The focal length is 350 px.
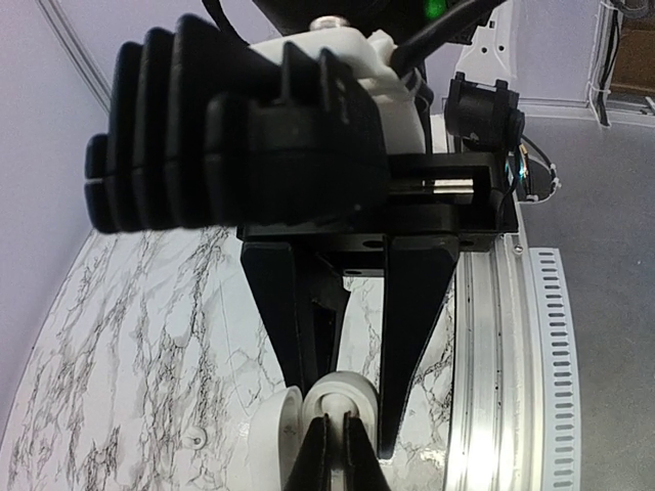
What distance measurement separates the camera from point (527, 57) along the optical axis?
452 mm

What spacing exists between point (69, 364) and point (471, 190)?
60.2cm

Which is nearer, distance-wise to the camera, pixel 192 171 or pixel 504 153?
pixel 192 171

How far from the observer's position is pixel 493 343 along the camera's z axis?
30.8cm

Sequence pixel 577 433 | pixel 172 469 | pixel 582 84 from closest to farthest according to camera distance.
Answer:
1. pixel 577 433
2. pixel 172 469
3. pixel 582 84

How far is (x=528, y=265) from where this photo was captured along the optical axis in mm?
345

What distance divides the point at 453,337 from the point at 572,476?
18.5 centimetres

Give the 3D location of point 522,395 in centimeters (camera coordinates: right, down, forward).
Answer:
(17.6, 13.3, 27.0)

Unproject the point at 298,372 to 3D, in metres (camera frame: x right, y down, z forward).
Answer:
(-0.012, 0.041, 0.113)

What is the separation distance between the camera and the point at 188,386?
36.0 cm

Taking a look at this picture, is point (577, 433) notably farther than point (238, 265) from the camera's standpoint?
No

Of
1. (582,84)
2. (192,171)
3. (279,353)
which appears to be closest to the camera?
(192,171)

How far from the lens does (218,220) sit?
36 millimetres

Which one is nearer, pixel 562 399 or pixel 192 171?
pixel 192 171

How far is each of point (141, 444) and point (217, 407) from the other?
0.391 feet

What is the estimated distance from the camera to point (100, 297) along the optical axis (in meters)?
0.49

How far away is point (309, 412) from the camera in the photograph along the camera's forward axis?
0.330 ft

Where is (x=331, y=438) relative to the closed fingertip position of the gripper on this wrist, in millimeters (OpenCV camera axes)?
(-2, 3, 1)

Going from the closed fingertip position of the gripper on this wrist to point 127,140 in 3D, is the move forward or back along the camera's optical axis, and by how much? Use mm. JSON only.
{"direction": "back", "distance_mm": 59}

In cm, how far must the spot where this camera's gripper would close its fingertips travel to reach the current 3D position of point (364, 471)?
3.1

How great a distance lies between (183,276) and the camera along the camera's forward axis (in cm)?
46.3

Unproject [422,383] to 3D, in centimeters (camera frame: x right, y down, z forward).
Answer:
(8.3, 12.3, 30.3)

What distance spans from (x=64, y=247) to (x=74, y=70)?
40.2 cm

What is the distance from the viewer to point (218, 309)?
1.359 ft

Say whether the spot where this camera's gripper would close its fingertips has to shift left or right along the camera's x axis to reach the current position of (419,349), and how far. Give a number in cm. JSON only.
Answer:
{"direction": "right", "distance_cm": 2.5}

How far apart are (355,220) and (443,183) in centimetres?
3.0

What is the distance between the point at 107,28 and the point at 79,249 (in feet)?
1.58
